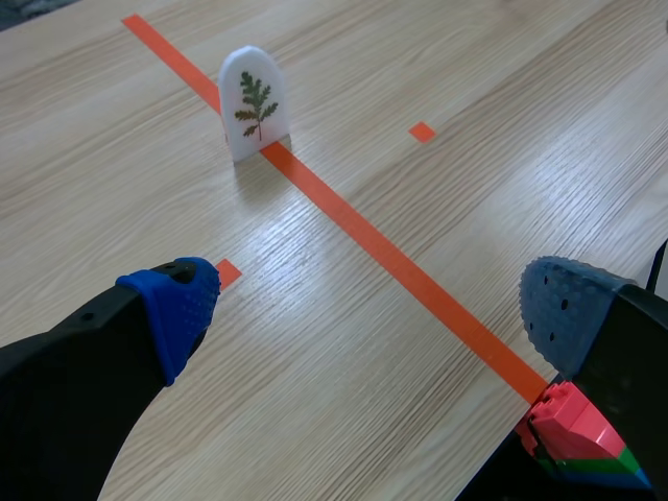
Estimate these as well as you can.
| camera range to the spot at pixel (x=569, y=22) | 0.452 meters |
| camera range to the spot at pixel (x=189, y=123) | 0.367 meters |
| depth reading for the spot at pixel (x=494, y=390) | 0.266 meters |
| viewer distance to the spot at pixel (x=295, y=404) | 0.259 meters |
